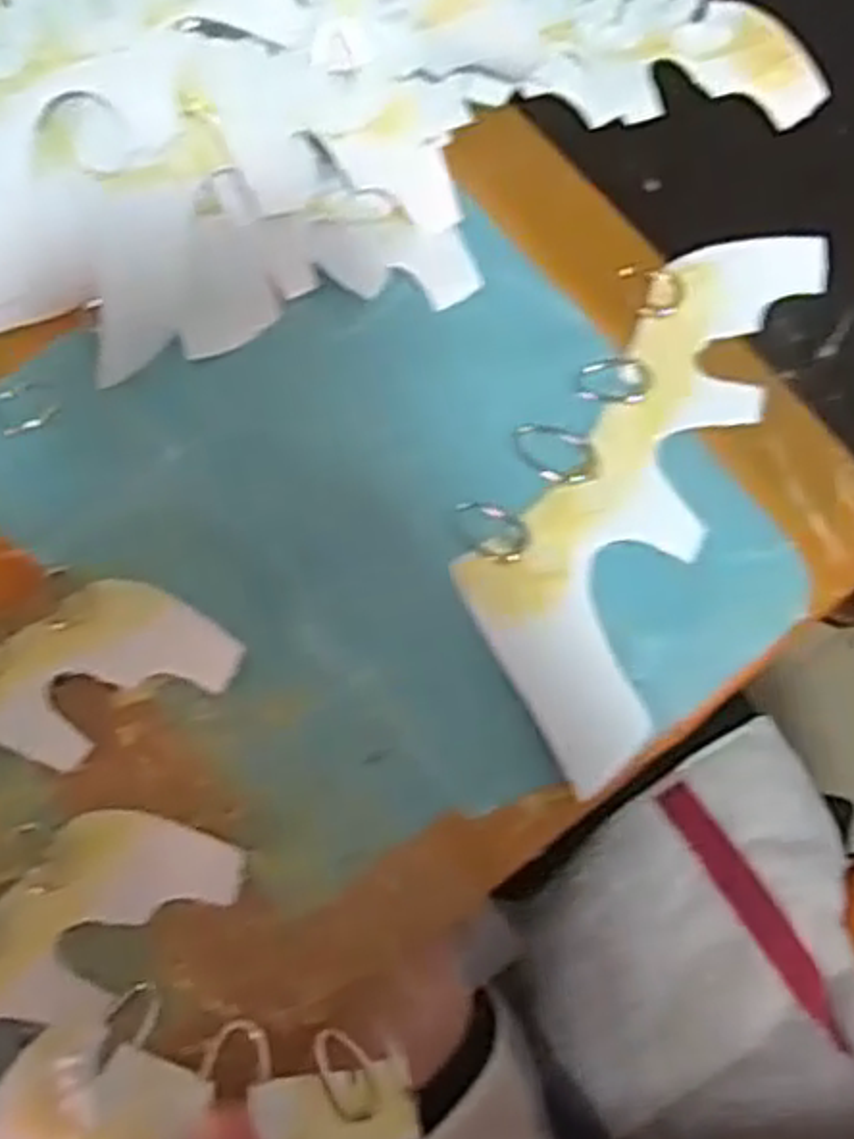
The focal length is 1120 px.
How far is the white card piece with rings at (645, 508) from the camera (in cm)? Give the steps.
Edge pixels: (798, 237), (580, 801)
Physical size ≈ 23.1 cm
Size in pixels = sqrt((798 - 580)^2 + (801 - 237)^2) = 605 px
Distance from the camera = focal length * physical size / size in pixels = 1120 * 23.1 / 605 = 42.8 cm
